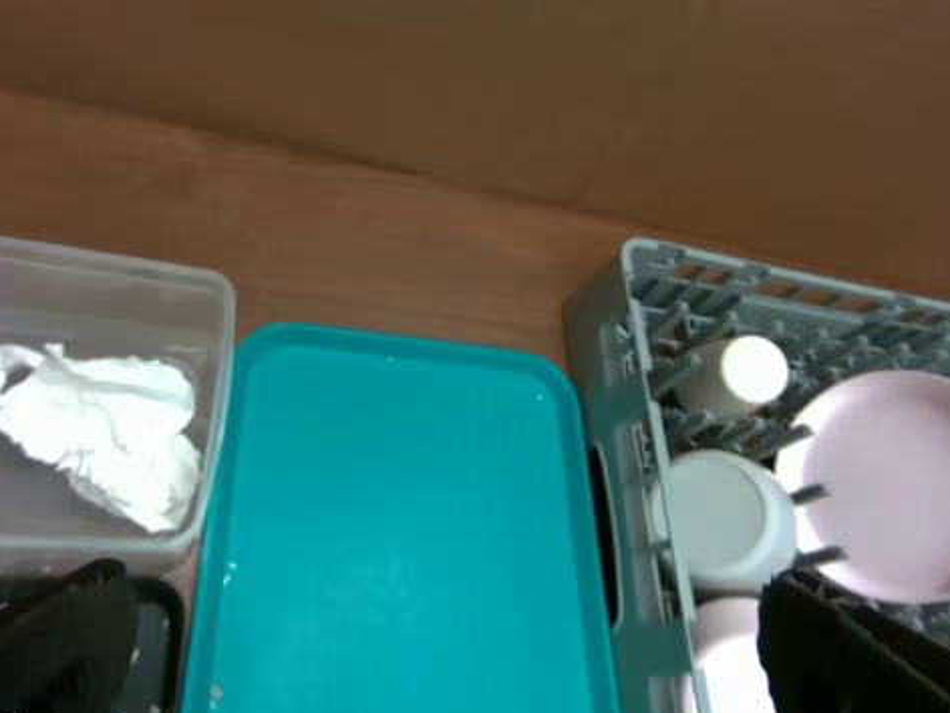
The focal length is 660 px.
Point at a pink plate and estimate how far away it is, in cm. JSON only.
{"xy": [916, 454], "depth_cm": 53.2}
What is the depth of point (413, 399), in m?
0.557
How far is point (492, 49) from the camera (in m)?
0.551
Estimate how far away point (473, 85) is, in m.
0.581
